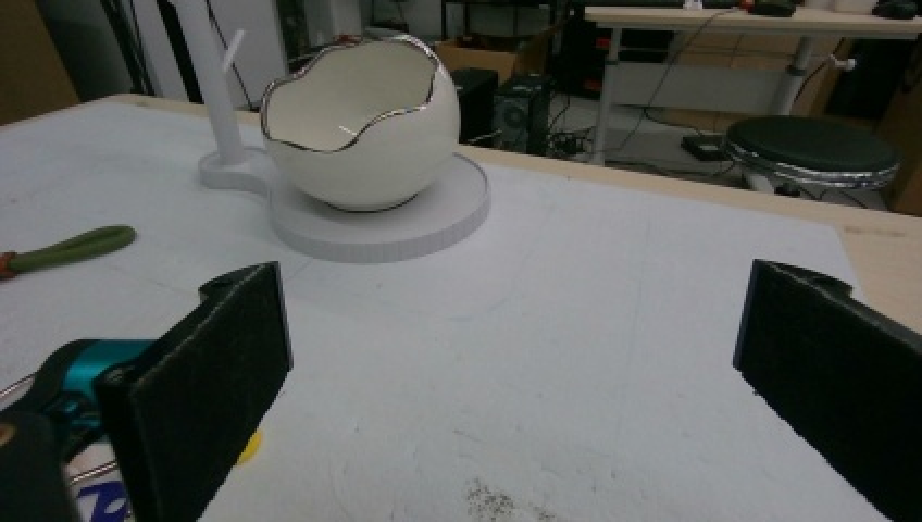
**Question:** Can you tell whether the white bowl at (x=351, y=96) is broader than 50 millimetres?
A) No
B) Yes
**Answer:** B

